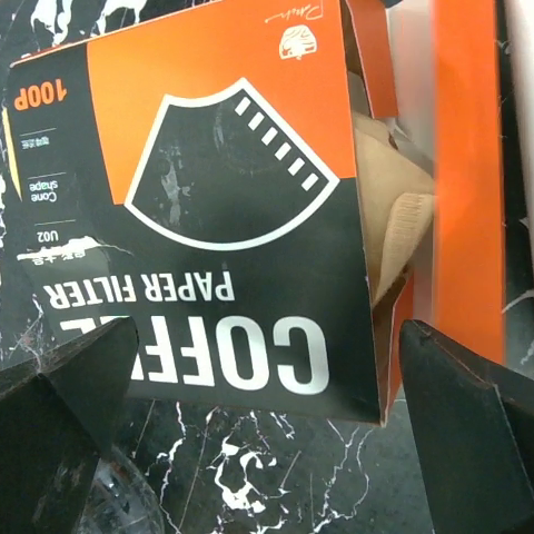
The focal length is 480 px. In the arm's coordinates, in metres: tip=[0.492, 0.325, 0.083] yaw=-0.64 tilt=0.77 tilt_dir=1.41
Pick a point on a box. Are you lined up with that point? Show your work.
Box: pixel (181, 136)
Spot straight below the gripper: (274, 321)
Error right in the picture ~ -0.029 m
Error up in the picture ~ 0.059 m
Picture right, in the arm's axes = (cos(yaw), sin(yaw)) = (cos(-0.64), sin(-0.64)) = (0.802, -0.597)
Picture up, in the arm's axes = (-sin(yaw), cos(yaw)) = (0.597, 0.802)
Move = error right * picture right + error up * picture up = -0.029 * (0.802, -0.597) + 0.059 * (0.597, 0.802) = (0.012, 0.065) m
Target = tip + move = (0.492, 0.325) + (0.012, 0.065) = (0.504, 0.390) m
Distance to move = sqrt(0.012**2 + 0.065**2) = 0.066 m
Lined up (within 0.02 m)? 0.066 >= 0.02, so no
